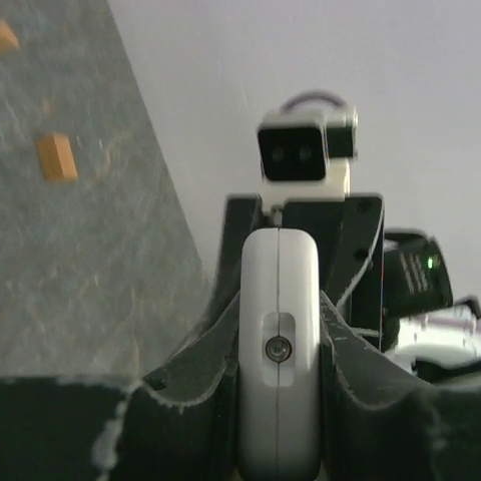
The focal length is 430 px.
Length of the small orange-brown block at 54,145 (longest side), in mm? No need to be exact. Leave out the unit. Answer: 55
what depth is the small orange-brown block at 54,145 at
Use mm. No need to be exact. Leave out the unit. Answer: 483
